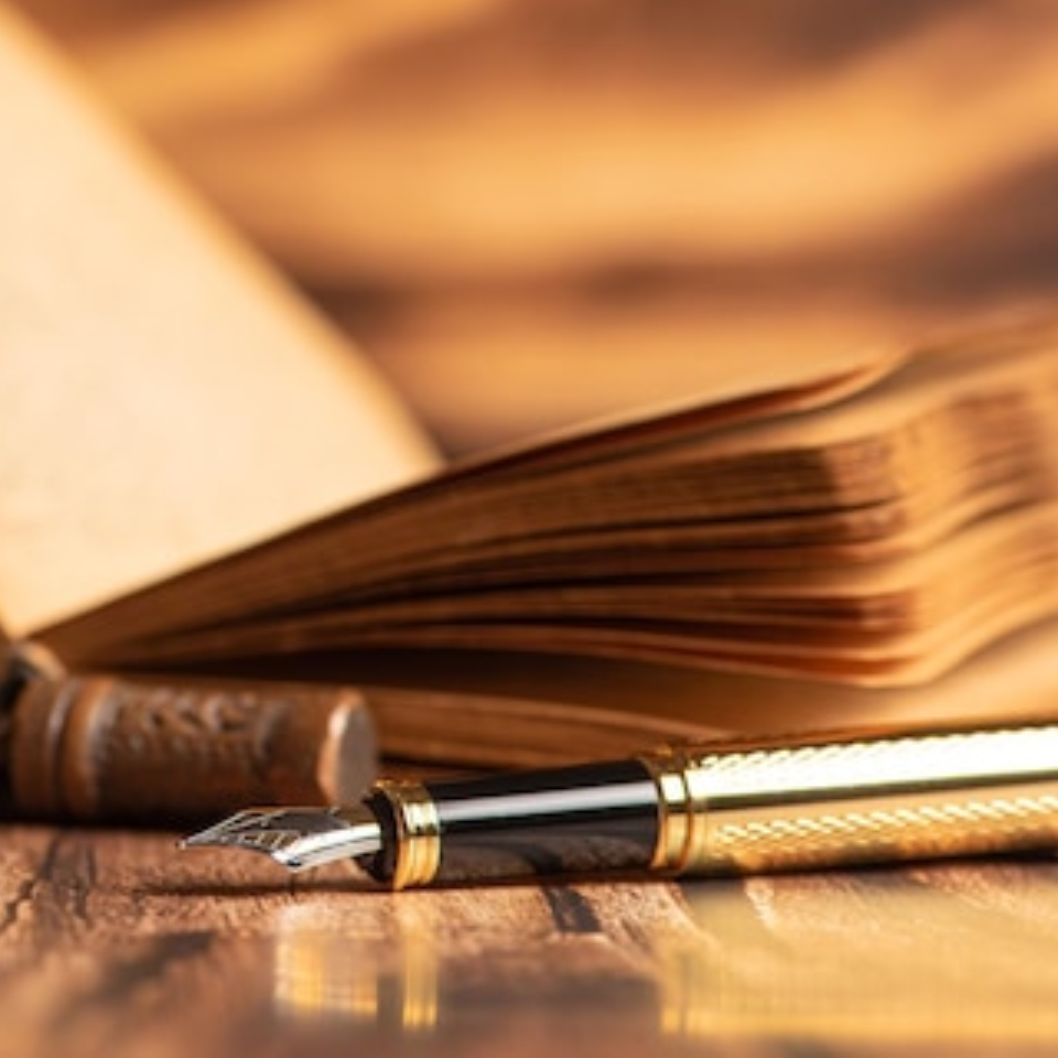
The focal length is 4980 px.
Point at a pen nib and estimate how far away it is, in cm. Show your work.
Location: (299, 834)
Endpoints: (186, 838), (381, 834)
Size in the image = √((381 − 186)² + (838 − 834)²) = 195 px
Real size ≈ 1.8 cm
Depth = focal length × real size ÷ size in the image = 4980 × 1.8 ÷ 195 = 46.0 cm
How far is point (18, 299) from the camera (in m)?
0.600
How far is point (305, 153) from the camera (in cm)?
73.9
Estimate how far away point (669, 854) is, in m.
0.480
